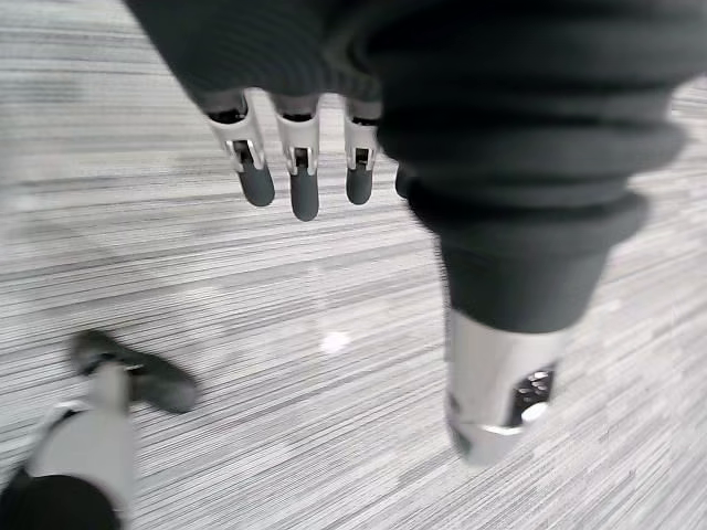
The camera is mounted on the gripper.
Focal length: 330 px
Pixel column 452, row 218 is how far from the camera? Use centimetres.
Looking through the camera, pixel column 452, row 218 is about 8.6 centimetres away.
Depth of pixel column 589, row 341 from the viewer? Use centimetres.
Pixel column 589, row 341 appears at a camera distance of 101.4 centimetres.
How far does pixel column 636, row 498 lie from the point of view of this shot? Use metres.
The distance between the lens and pixel column 636, row 498 is 1.246 metres.
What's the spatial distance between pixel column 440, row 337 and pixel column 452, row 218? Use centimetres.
As the crow flies, pixel column 440, row 337 to pixel column 452, row 218 is 70.7 centimetres.
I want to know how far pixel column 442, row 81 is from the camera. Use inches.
The depth of pixel column 442, row 81 is 2.6 inches.
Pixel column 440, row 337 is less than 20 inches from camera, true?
No
